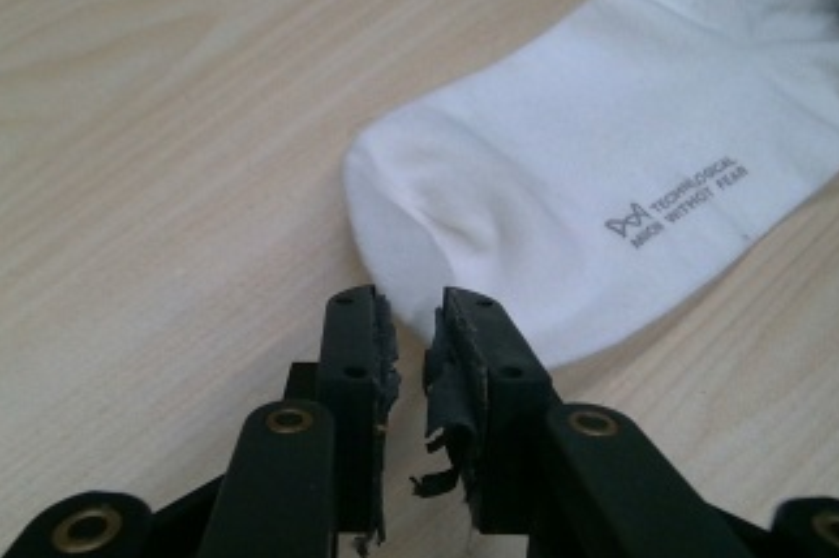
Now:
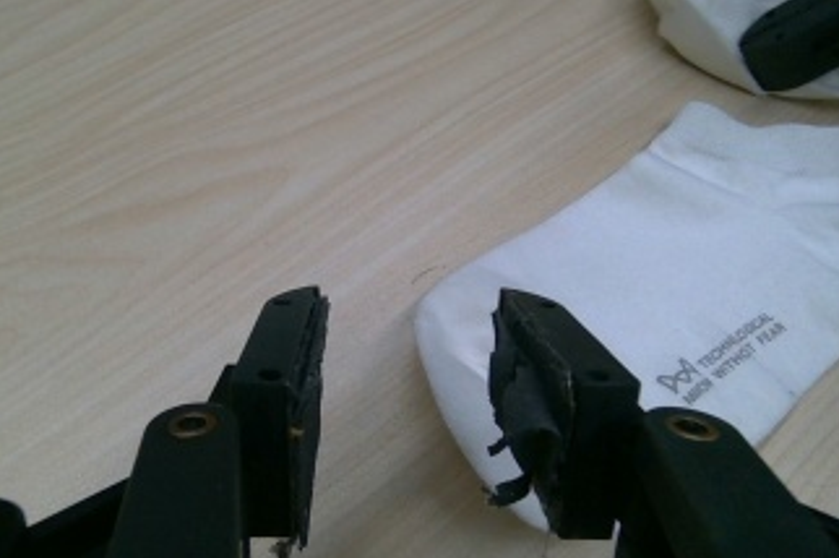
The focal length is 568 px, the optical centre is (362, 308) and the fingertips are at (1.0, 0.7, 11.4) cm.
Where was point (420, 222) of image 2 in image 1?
[360, 68]
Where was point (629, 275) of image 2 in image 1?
[585, 116]
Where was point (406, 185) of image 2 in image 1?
[345, 28]
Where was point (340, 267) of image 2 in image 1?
[270, 120]
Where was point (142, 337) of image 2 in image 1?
[53, 202]
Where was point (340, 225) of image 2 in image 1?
[270, 75]
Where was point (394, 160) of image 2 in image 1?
[332, 1]
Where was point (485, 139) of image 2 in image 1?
out of view
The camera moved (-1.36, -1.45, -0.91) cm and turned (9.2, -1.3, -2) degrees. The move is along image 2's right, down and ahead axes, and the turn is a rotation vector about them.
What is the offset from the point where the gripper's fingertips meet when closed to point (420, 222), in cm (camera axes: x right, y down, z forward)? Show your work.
In image 1: (360, 68)
Lens distortion: small
With the camera's turn undone = (360, 68) rotated by (-9.2, 1.3, 2) degrees = (379, 170)
Shift in y = 170 - 222 = -52 px
Pixels from centre = 170 - 308 = -138 px
Depth = (focal length × move down - pixels from centre × move ahead) / shift = (568 × (-1.45) - (-138) × (-0.91)) / (-52) = (-823.6 - 125.58) / (-52) = -949.18 / (-52) = 18.3 cm
Right of the camera = (x - centre x) × depth / focal length = (420 - 362) × 18.3 / 568 = 1.9 cm
Down from the camera = (y - centre y) × depth / focal length = (222 - 308) × 18.3 / 568 = -2.8 cm
Offset = (right, down, depth) - fingertips = (1.9, -2.8, 18.3) - (1.0, 0.7, 11.4) = (0.9, -3.5, 6.9) cm
If I closed now, would that point be between the fingertips? no
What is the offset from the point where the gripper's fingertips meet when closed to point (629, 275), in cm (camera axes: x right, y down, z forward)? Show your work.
In image 1: (585, 116)
Lens distortion: small
With the camera's turn undone = (585, 116) rotated by (-9.2, 1.3, 2) degrees = (596, 220)
Shift in y = 220 - 275 = -55 px
Pixels from centre = 220 - 308 = -88 px
Depth = (focal length × move down - pixels from centre × move ahead) / shift = (568 × (-1.45) - (-88) × (-0.91)) / (-55) = (-823.6 - 80.08) / (-55) = -903.68 / (-55) = 16.4 cm
Right of the camera = (x - centre x) × depth / focal length = (629 - 362) × 16.4 / 568 = 7.7 cm
Down from the camera = (y - centre y) × depth / focal length = (275 - 308) × 16.4 / 568 = -1.0 cm
Offset = (right, down, depth) - fingertips = (7.7, -1.0, 16.4) - (1.0, 0.7, 11.4) = (6.7, -1.7, 5.0) cm
If I closed now, would that point be between the fingertips? no
